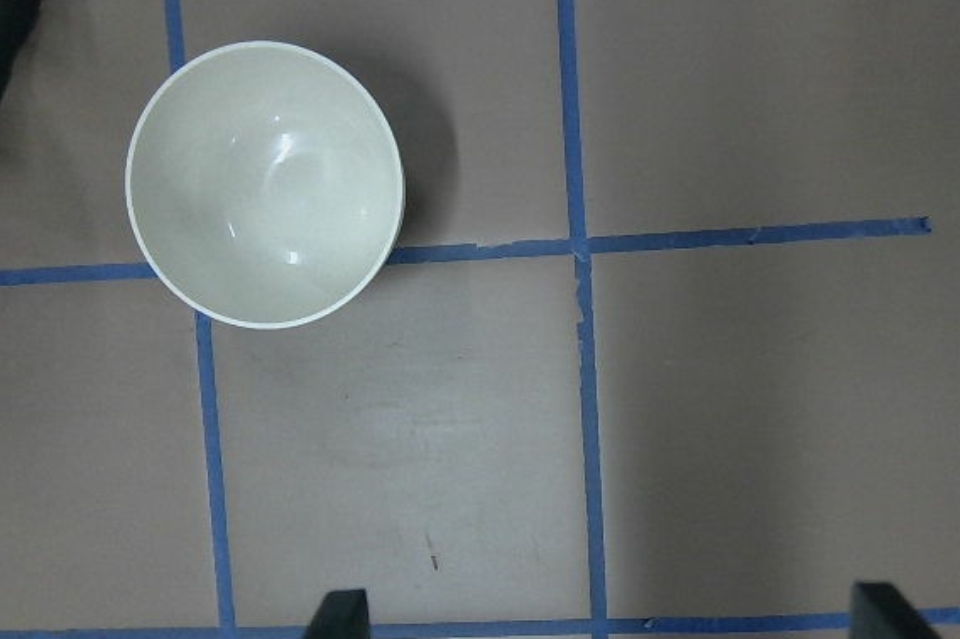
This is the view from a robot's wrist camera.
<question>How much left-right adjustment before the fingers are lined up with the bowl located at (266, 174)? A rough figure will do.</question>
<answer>left 18 centimeters</answer>
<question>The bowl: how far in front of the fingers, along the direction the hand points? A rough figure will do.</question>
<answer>~33 centimeters</answer>
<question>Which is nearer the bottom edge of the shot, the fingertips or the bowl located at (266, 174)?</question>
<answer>the fingertips</answer>
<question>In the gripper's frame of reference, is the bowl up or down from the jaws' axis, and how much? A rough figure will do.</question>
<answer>up 11 centimeters</answer>
